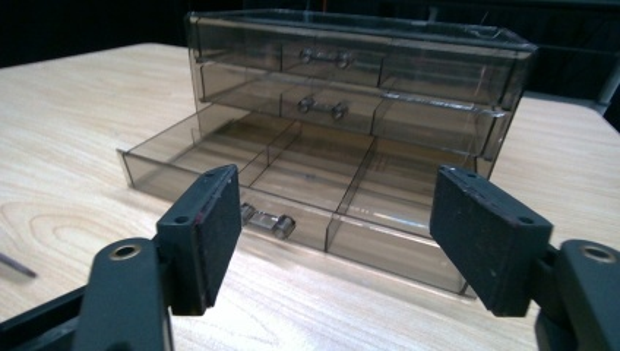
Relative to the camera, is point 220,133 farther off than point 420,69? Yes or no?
yes
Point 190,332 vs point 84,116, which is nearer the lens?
point 190,332
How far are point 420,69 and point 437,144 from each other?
~5.0 centimetres
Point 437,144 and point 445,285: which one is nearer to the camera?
point 445,285
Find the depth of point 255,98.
~24.0 centimetres
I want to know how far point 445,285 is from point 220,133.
~22.6 centimetres
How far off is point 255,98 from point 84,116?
~21.7 centimetres
